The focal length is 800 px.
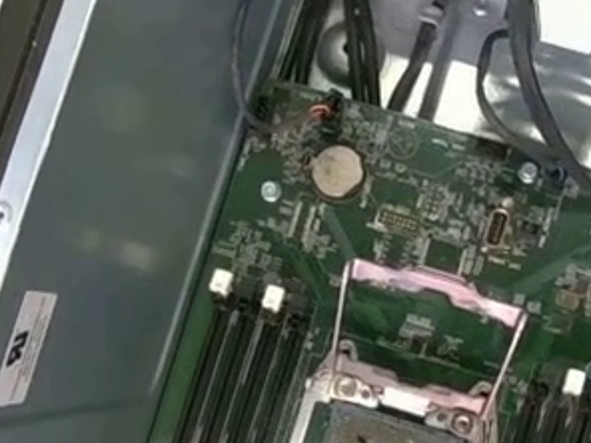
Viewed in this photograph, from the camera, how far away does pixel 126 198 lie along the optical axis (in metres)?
0.237

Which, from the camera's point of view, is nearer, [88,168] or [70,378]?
[88,168]

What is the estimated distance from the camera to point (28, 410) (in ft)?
0.719

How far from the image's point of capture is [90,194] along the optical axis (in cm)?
21.0

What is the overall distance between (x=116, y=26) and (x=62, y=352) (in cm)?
9.1

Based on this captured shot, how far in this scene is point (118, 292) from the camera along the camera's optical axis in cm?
25.3

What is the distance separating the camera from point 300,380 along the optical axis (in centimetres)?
30.3

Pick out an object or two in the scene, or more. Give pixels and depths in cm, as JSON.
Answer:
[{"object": "cpu cover", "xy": [430, 286], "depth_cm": 30.1}]

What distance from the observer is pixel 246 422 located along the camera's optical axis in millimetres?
304

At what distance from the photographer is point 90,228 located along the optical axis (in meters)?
0.218

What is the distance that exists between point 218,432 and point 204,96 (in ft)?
0.411

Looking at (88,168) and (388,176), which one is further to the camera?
(388,176)

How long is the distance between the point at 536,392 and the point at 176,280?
0.140m

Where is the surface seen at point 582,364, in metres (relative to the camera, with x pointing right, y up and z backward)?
(0.108, -0.054, -0.286)

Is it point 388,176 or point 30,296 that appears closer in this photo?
point 30,296

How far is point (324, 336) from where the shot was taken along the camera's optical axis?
0.305 m

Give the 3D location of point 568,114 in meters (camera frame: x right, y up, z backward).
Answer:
(0.111, 0.044, -0.317)

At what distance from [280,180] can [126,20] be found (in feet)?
0.424
